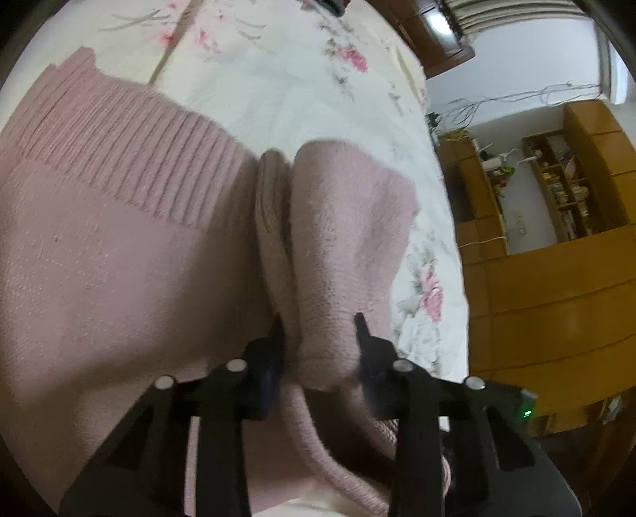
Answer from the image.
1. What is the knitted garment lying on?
A white floral sheet
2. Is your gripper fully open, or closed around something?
Closed around something
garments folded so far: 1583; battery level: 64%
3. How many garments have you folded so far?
1583 garments
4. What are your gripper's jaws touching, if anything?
They are gripping a folded part of the pink knit garment.
5. Depth estimate for the floral bed sheet at (298, 80), please. Give it in metres.
0.255 m, roughly.
